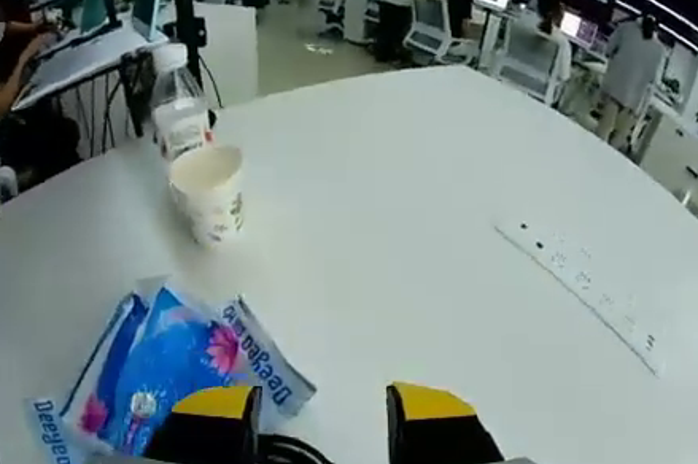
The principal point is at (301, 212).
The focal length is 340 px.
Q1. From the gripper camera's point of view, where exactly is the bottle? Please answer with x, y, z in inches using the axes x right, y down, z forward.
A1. (-5.0, -3.9, 11.2)

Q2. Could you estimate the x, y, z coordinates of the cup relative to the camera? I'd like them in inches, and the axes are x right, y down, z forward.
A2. (-3.8, -1.7, 11.2)

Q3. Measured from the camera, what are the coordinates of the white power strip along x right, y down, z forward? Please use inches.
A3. (11.8, 1.6, 12.6)

